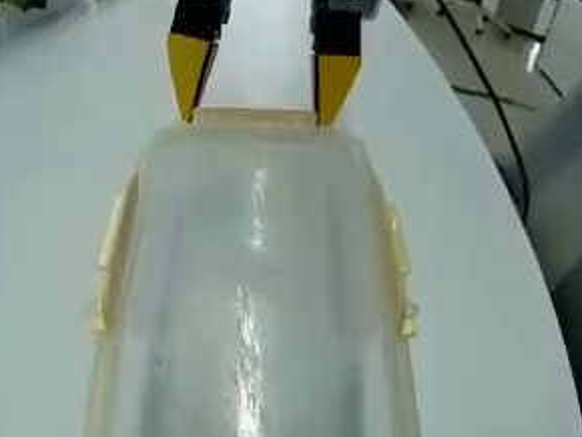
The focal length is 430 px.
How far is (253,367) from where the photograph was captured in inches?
7.72

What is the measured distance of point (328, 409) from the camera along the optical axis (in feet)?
0.615

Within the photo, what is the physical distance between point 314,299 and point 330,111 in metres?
0.098

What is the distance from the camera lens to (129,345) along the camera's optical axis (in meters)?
0.192

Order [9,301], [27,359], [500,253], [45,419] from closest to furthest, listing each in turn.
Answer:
[45,419]
[27,359]
[9,301]
[500,253]

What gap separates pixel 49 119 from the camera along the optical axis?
1.189 ft

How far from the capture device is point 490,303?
25.8cm

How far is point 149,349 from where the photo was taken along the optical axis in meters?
0.194

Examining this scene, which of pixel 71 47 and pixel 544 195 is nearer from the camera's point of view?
pixel 544 195

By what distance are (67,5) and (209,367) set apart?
0.663 m

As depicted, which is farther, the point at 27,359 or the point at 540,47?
the point at 540,47

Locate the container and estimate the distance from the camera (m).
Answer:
[253, 323], 0.210 m

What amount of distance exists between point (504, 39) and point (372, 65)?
10.338 feet

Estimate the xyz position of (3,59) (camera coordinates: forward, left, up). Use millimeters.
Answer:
(474, 392, 254)

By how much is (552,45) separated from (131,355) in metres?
3.214

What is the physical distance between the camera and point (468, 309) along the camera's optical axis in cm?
25.3

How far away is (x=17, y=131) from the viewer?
351 mm

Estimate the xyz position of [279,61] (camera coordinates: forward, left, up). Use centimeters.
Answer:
(44.4, 1.0, 17.4)
